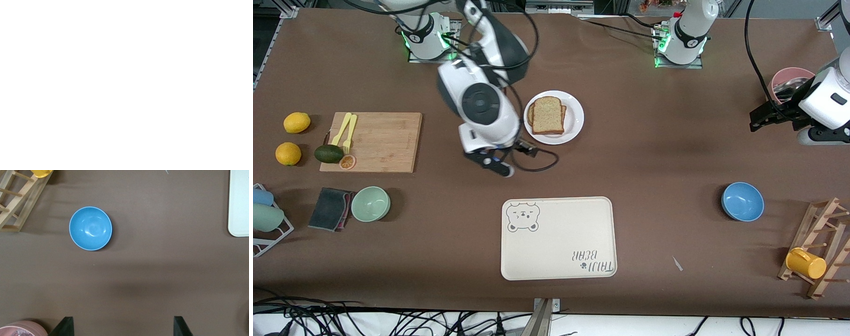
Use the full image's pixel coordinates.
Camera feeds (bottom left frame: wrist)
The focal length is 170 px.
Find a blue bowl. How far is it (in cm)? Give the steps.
Pixel: (90, 228)
Edges: (90, 206), (90, 250)
Span in pixels = 250 - 206 = 44 px
Real span ≈ 13.8 cm
Depth = focal length × real span / span in pixels = 170 × 13.8 / 44 = 53.3 cm
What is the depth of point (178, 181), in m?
0.53
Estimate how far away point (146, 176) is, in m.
0.54
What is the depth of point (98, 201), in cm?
55.5
